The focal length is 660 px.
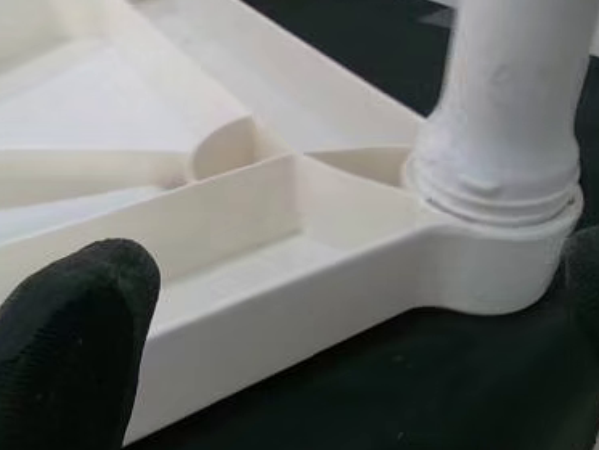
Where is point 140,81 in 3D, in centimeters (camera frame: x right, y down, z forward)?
(-8.3, -7.6, 34.3)

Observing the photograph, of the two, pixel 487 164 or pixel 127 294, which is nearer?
pixel 127 294

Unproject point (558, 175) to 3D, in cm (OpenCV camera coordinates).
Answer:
(8.1, -1.5, 20.1)

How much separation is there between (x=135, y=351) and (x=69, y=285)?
0.049 ft

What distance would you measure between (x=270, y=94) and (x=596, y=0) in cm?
19.7

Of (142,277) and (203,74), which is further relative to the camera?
(203,74)

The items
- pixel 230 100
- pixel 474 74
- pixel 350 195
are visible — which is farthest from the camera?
pixel 230 100

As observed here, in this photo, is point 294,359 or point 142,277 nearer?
point 142,277

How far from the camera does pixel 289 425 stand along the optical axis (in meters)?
0.189

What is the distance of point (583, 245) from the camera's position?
3.69 inches

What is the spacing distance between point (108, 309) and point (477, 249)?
147 millimetres

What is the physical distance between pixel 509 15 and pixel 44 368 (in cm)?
15.0

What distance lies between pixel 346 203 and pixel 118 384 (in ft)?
0.501

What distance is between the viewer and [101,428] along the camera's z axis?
7.7cm

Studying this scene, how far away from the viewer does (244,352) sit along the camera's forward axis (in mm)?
189

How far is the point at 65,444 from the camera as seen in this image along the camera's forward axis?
0.069 metres

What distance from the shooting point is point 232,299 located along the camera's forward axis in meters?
0.180

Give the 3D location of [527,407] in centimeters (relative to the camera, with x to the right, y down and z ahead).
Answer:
(6.9, 5.5, 19.9)

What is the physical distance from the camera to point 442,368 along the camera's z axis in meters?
0.207

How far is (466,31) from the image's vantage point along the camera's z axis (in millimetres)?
185

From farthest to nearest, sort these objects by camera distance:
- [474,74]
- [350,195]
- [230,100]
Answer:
[230,100] > [350,195] > [474,74]

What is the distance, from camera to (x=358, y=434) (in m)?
0.188
